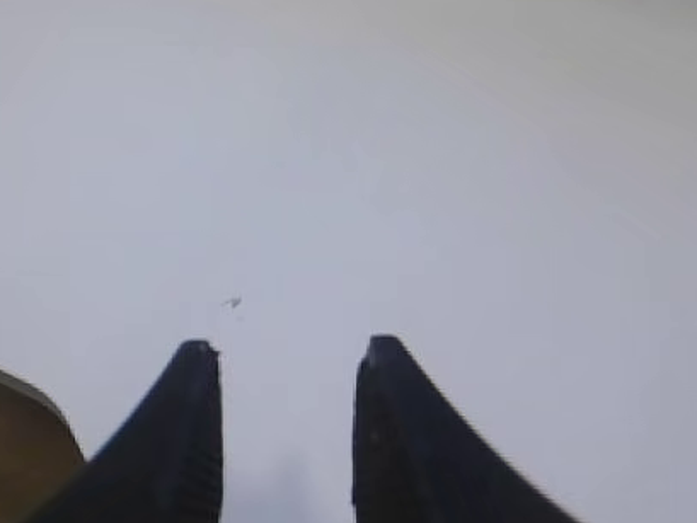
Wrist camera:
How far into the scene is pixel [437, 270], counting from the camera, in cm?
~40.1 cm
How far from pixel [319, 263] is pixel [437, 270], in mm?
~56 mm
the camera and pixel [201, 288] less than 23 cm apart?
no
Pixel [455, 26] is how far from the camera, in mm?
~500 mm
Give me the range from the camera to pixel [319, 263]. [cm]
~39.8 cm
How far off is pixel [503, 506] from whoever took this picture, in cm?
~8.0 cm
